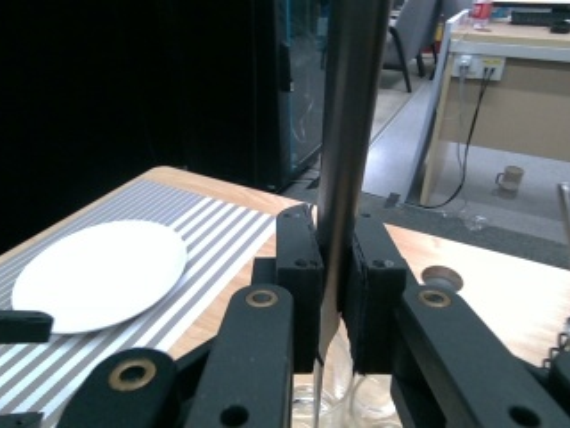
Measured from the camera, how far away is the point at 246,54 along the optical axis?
54.59 inches

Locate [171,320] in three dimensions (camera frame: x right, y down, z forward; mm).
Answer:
(-127, 119, 435)

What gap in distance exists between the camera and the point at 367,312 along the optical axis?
0.255ft

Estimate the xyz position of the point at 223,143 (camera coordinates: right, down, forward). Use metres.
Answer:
(-0.262, -0.301, 1.661)

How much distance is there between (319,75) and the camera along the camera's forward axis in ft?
6.331

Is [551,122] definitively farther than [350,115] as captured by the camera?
Yes

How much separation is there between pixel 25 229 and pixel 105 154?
1.197ft

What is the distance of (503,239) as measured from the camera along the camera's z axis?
1558mm

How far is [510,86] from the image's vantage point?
137.3 cm

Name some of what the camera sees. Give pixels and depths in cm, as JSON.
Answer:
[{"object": "knife", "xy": [353, 107], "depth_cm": 6.6}]

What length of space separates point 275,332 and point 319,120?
2.102 m

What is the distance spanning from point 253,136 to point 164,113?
1.267 feet

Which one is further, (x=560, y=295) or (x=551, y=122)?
(x=551, y=122)

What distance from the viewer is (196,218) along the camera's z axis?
1.973ft

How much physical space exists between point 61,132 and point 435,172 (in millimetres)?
1481

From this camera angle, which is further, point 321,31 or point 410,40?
point 410,40

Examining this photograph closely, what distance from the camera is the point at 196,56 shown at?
58.34 inches

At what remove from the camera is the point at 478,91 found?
1.432 meters
